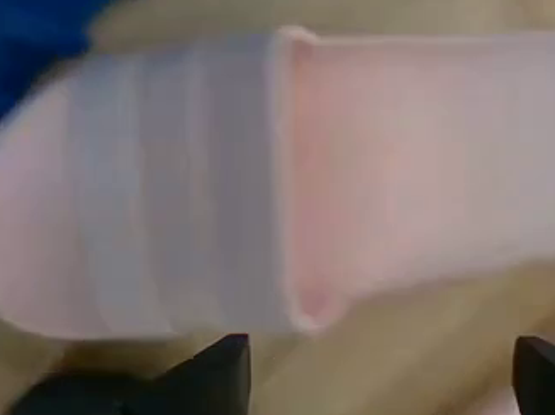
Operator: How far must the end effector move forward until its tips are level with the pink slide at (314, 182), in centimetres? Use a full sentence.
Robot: For the fingertips to be even with the pink slide at (314, 182), the arm must advance 11.6 cm.
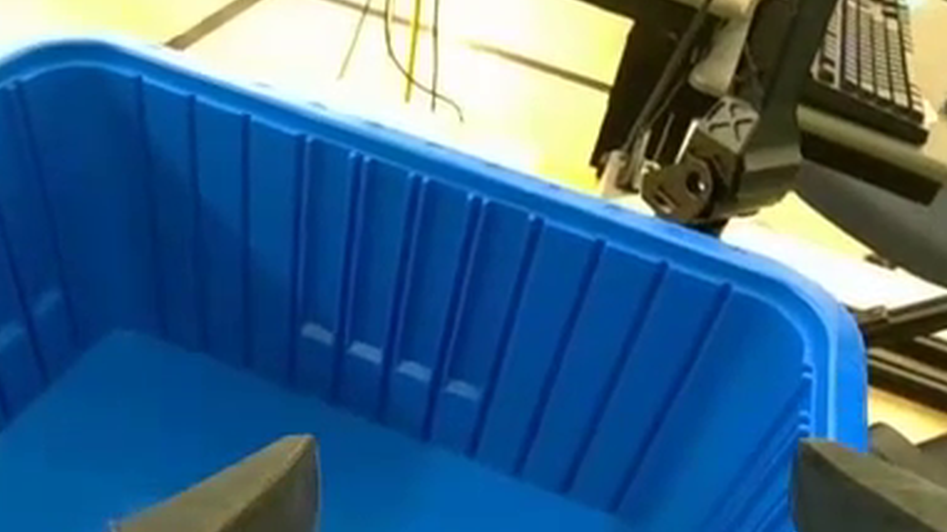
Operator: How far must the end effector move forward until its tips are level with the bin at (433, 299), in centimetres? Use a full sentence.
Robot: For the fingertips to be even with the bin at (433, 299), the arm must advance 32.8 cm.
